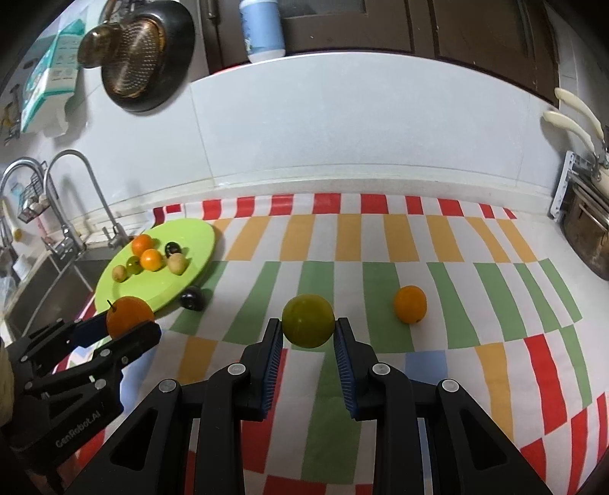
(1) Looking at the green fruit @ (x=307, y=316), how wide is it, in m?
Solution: Around 0.026 meters
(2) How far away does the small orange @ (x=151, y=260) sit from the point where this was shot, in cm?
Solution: Around 27.6 centimeters
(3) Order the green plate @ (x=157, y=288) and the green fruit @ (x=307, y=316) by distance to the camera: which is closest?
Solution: The green fruit
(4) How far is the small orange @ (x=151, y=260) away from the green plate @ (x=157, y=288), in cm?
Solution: Around 4.5 centimeters
